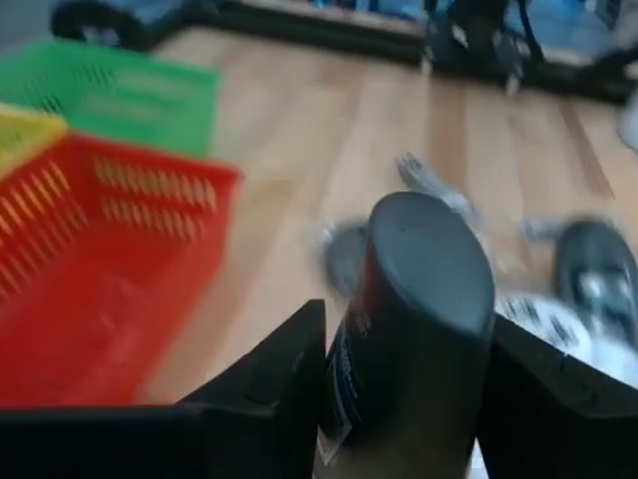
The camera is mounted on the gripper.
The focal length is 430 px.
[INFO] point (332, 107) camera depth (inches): 17.3
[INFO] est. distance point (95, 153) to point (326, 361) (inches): 9.0
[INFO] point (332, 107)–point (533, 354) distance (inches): 15.7
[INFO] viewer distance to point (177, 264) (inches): 7.5
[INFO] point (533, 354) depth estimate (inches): 2.8
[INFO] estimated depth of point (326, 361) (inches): 3.4
